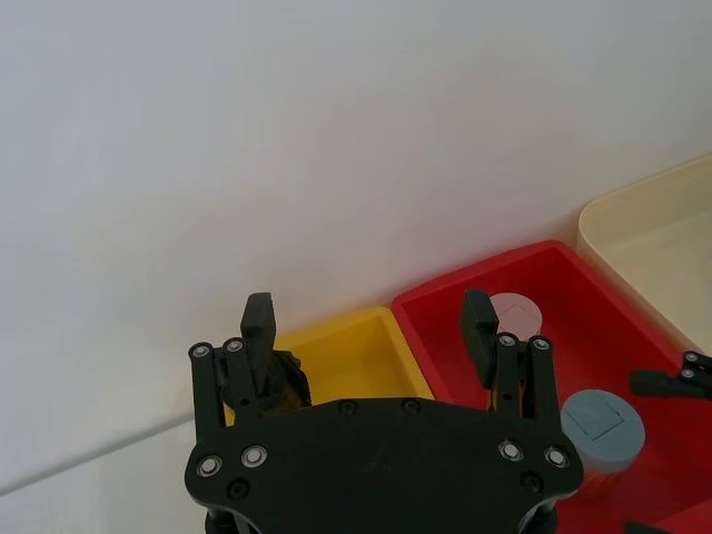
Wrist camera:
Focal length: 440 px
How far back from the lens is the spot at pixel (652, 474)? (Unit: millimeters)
339 mm
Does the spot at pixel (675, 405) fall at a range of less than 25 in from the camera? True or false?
true
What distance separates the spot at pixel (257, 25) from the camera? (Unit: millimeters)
236 mm
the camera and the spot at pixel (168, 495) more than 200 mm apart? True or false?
true
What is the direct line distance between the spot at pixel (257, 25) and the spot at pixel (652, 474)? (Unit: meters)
0.42 m
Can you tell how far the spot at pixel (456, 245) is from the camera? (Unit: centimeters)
41 cm
